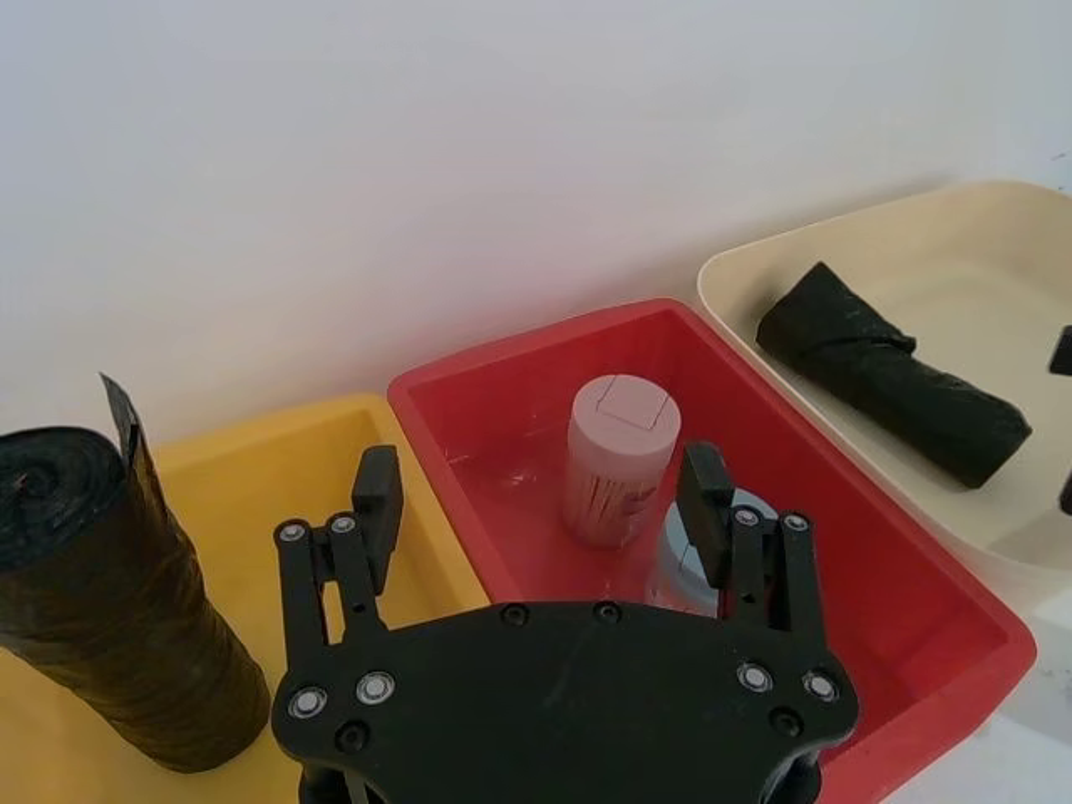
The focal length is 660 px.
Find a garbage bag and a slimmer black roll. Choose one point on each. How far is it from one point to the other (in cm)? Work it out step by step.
Garbage bag: at (888, 374), depth ≈ 43.3 cm
Slimmer black roll: at (118, 605), depth ≈ 17.0 cm
Difference across the image ≈ 35.0 cm
Depth difference = 43.3 - 17.0 = 26.3 cm
Distance = √(difference across the image² + depth difference²) = √(35.0² + 26.3²) = 43.8 cm
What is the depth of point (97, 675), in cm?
18.6
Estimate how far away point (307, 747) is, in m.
0.097
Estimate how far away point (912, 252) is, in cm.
54.8
